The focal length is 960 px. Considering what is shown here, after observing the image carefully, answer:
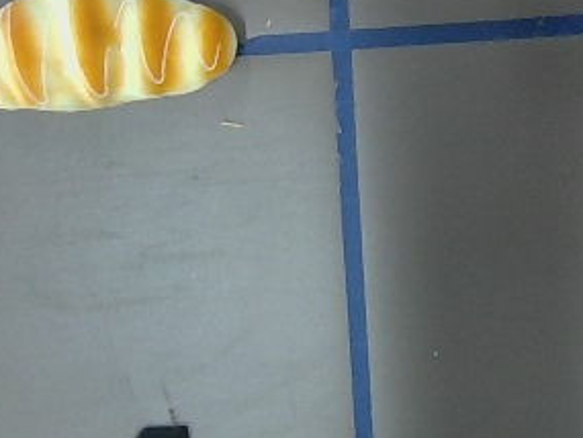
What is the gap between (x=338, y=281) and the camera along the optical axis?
0.49 metres

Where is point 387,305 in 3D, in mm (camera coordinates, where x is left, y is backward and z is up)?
(-50, -492, -45)

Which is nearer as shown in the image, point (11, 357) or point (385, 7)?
point (385, 7)

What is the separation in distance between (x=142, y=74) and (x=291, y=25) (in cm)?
7.4

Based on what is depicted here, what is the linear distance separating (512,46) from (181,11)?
0.518 feet

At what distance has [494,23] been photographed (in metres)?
0.46

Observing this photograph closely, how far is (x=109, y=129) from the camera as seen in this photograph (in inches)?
19.05

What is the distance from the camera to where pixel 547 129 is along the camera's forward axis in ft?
1.52

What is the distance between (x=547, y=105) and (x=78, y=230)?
9.53 inches

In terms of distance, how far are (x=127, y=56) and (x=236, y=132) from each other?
0.06 meters

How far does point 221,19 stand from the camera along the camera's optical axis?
17.85 inches

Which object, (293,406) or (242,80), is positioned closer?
(242,80)

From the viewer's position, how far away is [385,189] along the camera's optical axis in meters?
0.48

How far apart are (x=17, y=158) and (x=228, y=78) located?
11.2 centimetres

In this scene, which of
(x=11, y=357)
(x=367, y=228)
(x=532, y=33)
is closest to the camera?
(x=532, y=33)

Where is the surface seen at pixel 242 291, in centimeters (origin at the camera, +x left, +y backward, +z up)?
(2.5, -49.7, -3.7)

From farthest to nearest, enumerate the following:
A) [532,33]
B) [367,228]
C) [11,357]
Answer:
[11,357]
[367,228]
[532,33]

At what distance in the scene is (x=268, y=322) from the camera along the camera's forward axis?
19.68 inches

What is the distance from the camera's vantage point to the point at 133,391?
515 mm

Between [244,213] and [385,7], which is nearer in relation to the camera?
[385,7]

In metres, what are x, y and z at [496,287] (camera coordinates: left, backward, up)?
(-0.105, -0.485, -0.035)

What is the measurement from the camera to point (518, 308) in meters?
0.49

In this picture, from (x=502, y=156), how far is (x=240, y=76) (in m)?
0.14
